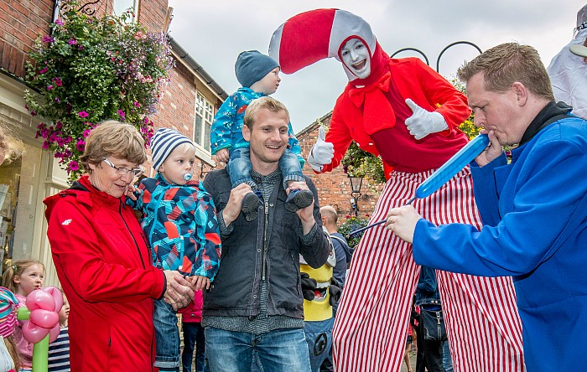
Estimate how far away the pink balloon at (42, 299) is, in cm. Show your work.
Endpoints: (25, 301), (55, 301)
Physical size ≈ 12.0 cm
Size in pixels = 55 - 25 = 30 px
Focal length ≈ 590 px
Depth = focal length · physical size / size in pixels = 590 · 12.0 / 30 = 236.0 cm
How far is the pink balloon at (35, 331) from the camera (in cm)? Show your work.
Endpoints: (23, 324), (47, 334)
Physical size ≈ 10.5 cm
Size in pixels = √((47 - 23)² + (334 - 324)²) = 26 px
Depth = focal length · physical size / size in pixels = 590 · 10.5 / 26 = 238.3 cm
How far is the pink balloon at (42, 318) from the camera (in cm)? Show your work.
Endpoints: (29, 316), (58, 321)
Physical size ≈ 11.9 cm
Size in pixels = √((58 - 29)² + (321 - 316)²) = 29 px
Depth = focal length · physical size / size in pixels = 590 · 11.9 / 29 = 242.1 cm
